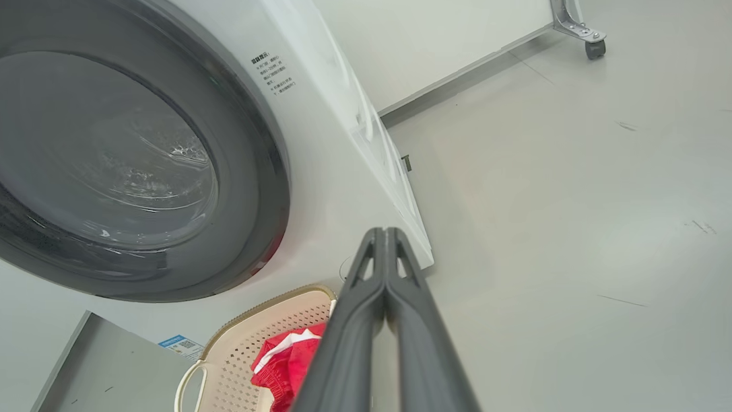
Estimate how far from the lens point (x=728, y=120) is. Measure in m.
Roughly 0.523m.
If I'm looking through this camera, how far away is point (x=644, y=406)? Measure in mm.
Approximately 350mm.
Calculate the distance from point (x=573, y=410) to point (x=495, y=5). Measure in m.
Roughly 0.893m in a straight line.
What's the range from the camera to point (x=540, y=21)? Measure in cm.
Roughly 86.6cm from the viewpoint.
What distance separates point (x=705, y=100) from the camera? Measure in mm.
Maybe 574mm.
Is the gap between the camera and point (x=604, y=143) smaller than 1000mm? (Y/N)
Y
